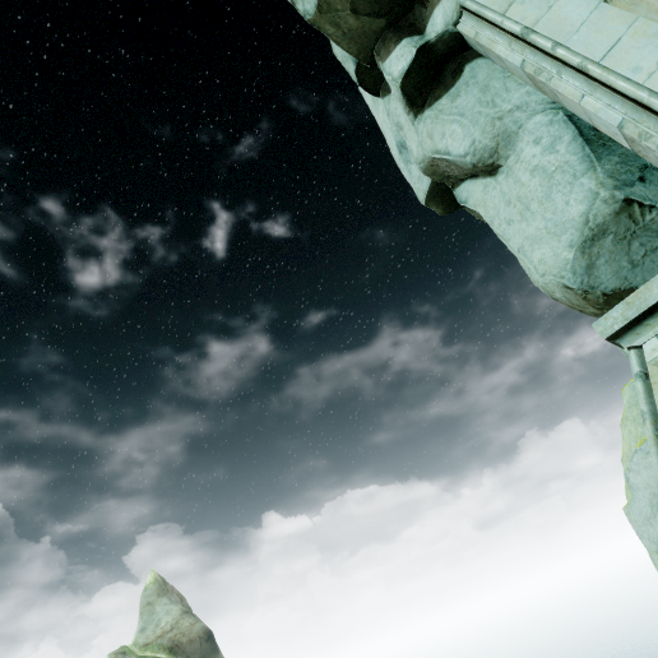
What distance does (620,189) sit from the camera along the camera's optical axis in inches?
172

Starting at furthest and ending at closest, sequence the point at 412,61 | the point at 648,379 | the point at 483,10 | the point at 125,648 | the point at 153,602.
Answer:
the point at 153,602 > the point at 125,648 > the point at 412,61 > the point at 483,10 > the point at 648,379

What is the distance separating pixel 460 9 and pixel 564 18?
1617mm

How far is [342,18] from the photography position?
6.42 metres

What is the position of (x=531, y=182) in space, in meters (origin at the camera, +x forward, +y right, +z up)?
(5.17, 2.53, 1.79)

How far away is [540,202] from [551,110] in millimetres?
1015

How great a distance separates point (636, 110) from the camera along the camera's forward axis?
3384mm

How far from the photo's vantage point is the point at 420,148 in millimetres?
6693

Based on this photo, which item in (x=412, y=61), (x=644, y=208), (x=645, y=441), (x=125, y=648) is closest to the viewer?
(x=644, y=208)

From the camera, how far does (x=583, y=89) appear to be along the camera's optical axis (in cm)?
380

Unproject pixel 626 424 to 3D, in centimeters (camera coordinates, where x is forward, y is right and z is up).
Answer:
(1032, 777, -251)

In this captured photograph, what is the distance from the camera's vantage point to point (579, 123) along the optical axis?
4.70 m

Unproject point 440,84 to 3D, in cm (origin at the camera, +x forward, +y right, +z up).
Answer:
(614, 163, 350)

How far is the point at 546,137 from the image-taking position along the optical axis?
195 inches

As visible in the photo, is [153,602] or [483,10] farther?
[153,602]

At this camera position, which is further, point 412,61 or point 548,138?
point 412,61

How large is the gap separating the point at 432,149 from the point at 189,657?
147ft

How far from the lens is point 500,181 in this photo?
568cm

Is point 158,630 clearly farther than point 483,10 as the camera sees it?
Yes

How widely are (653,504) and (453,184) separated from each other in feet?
27.9

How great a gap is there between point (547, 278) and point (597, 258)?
0.56 meters

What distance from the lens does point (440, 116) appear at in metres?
6.11
